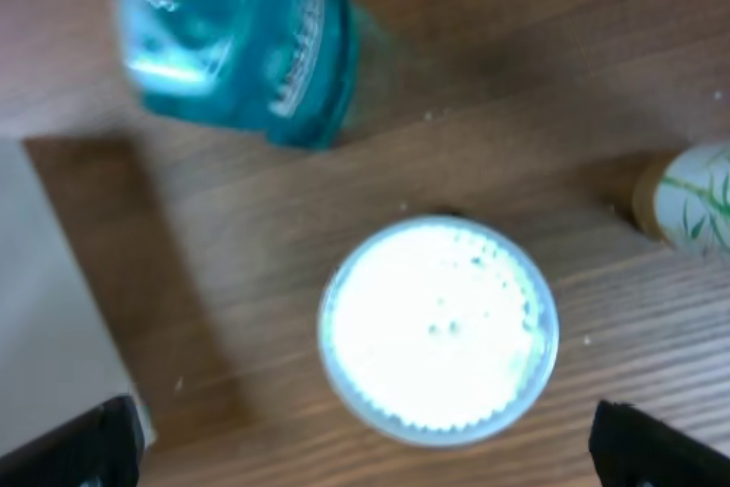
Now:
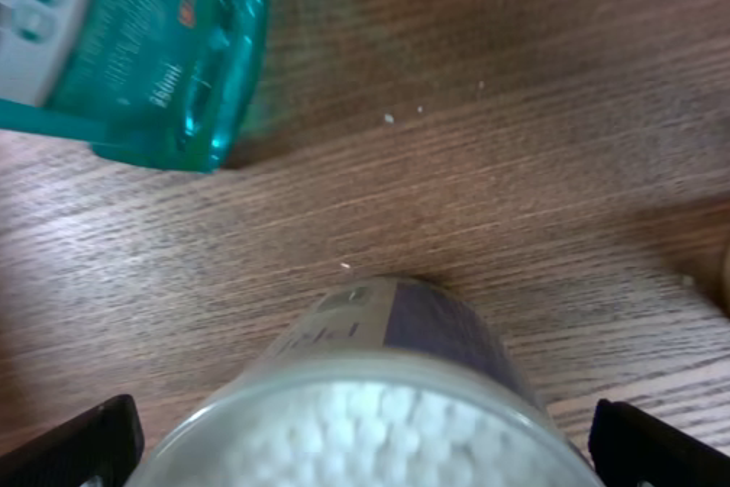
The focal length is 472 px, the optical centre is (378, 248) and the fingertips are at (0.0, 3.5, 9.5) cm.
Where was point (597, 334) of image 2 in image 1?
[556, 243]
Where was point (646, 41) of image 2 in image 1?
[580, 66]
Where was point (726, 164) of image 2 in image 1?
[631, 137]
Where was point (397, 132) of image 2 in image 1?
[433, 124]
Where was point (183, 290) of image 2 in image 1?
[300, 226]
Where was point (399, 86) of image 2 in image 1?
[433, 97]
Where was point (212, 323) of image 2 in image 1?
[320, 246]
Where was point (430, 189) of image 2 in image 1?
[453, 158]
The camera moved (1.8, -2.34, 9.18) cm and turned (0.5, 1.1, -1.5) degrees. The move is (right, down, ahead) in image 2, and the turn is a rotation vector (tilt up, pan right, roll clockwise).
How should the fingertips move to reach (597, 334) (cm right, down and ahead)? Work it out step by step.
In image 1: (556, 243)
Lens distortion: small
Without the rotation = (556, 243) rotated by (-0.5, -1.1, 1.5) degrees = (546, 252)
Disparity in y = 252 - 334 = -82 px
Pixels from centre = 252 - 248 = 4 px
Depth = (focal length * move down - pixels from centre * move ahead) / disparity = (472 * (-2.34) - 4 * 9.18) / (-82) = (-1104.48 - 36.72) / (-82) = -1141.2 / (-82) = 13.9 cm
Right of the camera = (x - centre x) * depth / focal length = (597 - 378) * 13.9 / 472 = 6.4 cm
Down from the camera = (y - centre y) * depth / focal length = (334 - 248) * 13.9 / 472 = 2.5 cm
From the fingertips = (right, down, depth) - fingertips = (6.4, 2.5, 13.9) - (0.0, 3.5, 9.5) = (6.4, -1.0, 4.4) cm
Between the fingers? no
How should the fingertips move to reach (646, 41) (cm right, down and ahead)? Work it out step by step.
In image 1: (580, 66)
Lens distortion: small
Without the rotation = (580, 66) rotated by (-0.5, -1.1, 1.5) degrees = (573, 77)
Disparity in x = 573 - 646 = -73 px
Pixels from centre = 573 - 378 = 195 px
Depth = (focal length * move right - pixels from centre * move ahead) / disparity = (472 * 1.8 - 195 * 9.18) / (-73) = (849.6 - 1790.1) / (-73) = -940.5 / (-73) = 12.9 cm
Right of the camera = (x - centre x) * depth / focal length = (646 - 378) * 12.9 / 472 = 7.3 cm
Down from the camera = (y - centre y) * depth / focal length = (41 - 248) * 12.9 / 472 = -5.7 cm
From the fingertips = (right, down, depth) - fingertips = (7.3, -5.7, 12.9) - (0.0, 3.5, 9.5) = (7.3, -9.2, 3.4) cm
Between the fingers? no
